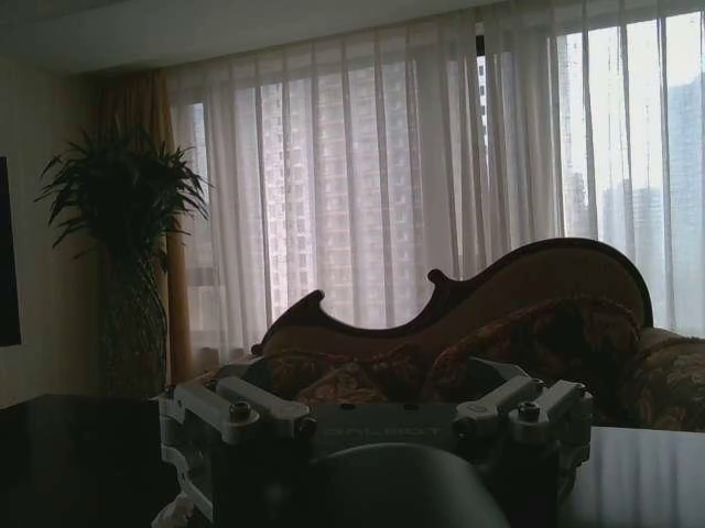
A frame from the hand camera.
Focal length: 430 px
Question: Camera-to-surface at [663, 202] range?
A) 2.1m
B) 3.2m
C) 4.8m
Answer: A

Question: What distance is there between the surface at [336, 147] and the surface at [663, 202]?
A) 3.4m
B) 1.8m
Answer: B

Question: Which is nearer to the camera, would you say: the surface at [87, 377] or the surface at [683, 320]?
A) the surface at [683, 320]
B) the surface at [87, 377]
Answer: A

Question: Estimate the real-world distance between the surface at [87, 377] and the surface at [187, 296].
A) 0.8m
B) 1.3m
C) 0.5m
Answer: A

